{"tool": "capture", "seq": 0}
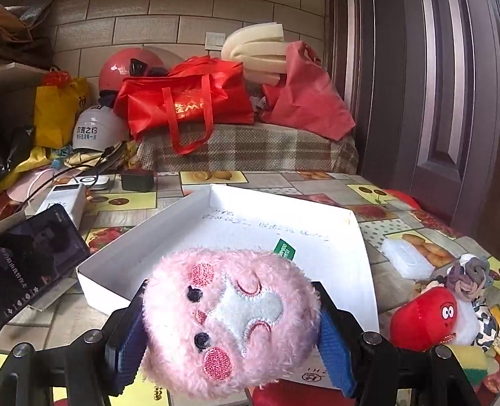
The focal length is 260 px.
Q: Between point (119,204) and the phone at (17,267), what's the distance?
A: ~0.281 m
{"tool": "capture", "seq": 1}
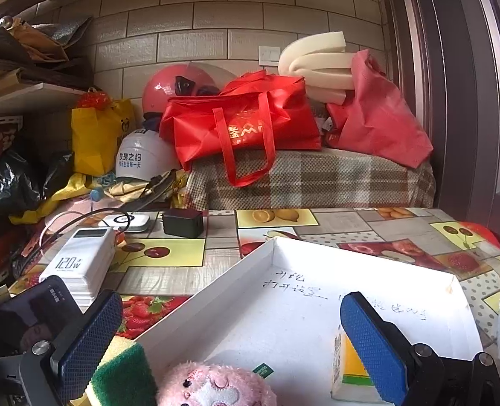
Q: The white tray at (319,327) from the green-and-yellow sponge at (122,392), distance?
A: ~0.187 m
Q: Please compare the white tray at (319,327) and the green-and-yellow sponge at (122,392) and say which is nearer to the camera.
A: the green-and-yellow sponge
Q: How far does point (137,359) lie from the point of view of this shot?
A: ~0.114 m
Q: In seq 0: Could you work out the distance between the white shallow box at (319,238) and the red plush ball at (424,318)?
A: ~0.235 m
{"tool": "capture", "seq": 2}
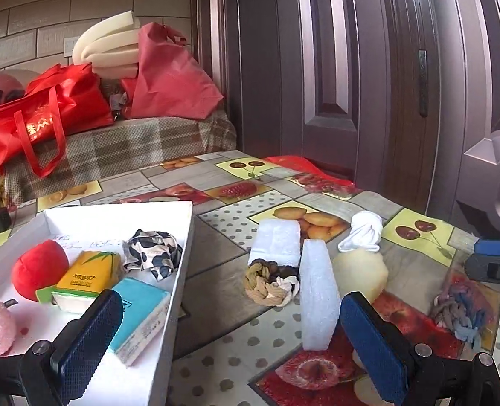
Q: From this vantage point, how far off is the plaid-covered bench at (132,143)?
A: ~0.690 m
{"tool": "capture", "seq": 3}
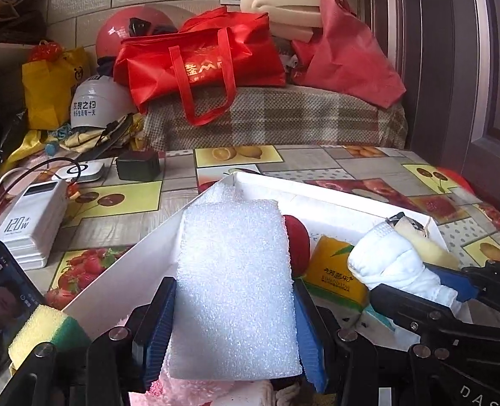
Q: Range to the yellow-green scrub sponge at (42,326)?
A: ~0.086 m
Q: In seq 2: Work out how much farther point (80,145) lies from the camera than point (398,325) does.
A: ~0.413 m
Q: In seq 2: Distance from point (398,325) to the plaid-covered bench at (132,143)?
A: ~0.740 m
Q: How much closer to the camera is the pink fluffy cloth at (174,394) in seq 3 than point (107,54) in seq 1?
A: 0.745 m
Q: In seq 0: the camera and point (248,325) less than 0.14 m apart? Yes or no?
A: yes
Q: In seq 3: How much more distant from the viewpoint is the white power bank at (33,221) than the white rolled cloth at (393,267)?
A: ~0.069 m
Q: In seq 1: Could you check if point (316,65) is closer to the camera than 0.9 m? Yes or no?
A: yes
